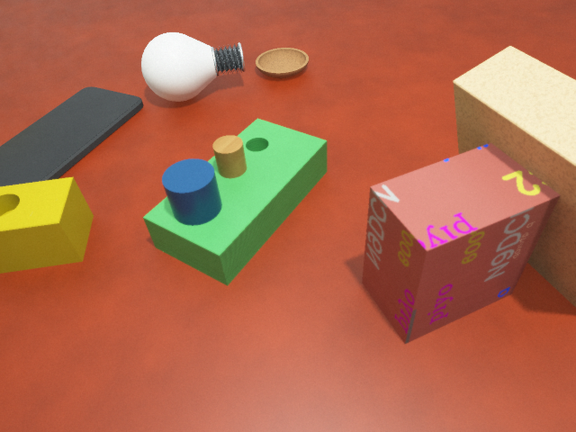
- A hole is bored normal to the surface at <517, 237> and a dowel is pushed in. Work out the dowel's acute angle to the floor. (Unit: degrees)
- 0 deg
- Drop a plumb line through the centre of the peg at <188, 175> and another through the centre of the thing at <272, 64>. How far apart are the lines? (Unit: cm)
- 22.2 cm
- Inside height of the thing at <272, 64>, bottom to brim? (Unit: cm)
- 0.8 cm
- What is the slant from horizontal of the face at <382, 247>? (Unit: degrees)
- 90 deg
